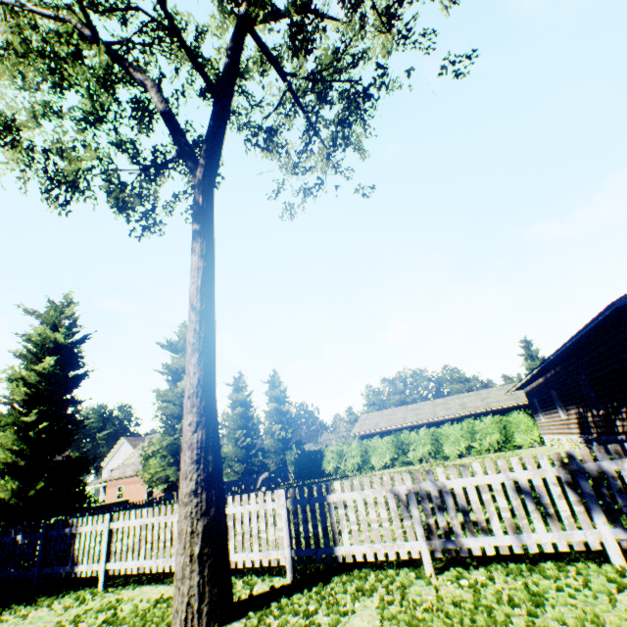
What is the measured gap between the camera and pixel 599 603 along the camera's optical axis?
3365 mm

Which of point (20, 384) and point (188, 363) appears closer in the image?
point (188, 363)

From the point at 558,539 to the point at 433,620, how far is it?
7.38 feet

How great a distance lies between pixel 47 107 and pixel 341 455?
31.4 metres

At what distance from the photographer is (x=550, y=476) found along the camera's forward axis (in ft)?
15.5

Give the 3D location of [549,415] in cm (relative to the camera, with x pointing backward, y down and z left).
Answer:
(-2045, 668, -1537)

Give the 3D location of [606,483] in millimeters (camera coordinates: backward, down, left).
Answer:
(-8727, 4731, -8168)

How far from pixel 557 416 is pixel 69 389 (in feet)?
90.5

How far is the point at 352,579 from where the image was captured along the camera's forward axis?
5.14 m

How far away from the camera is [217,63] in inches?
468

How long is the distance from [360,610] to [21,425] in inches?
676

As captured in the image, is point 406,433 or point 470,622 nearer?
point 470,622

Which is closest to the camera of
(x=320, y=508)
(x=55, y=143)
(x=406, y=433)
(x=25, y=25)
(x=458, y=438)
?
(x=320, y=508)

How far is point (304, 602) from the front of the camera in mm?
4508

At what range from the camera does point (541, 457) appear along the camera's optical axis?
485cm

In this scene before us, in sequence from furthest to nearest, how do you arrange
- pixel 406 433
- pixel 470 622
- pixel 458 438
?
1. pixel 406 433
2. pixel 458 438
3. pixel 470 622

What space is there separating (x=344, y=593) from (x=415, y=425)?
29.7 m

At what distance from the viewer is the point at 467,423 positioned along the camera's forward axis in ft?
92.9

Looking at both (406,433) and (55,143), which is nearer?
(55,143)

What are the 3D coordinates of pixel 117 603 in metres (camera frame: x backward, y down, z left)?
(-6.12, 5.68, 3.84)

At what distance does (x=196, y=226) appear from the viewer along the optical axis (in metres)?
7.02

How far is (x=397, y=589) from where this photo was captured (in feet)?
15.1

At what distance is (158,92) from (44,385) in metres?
14.2
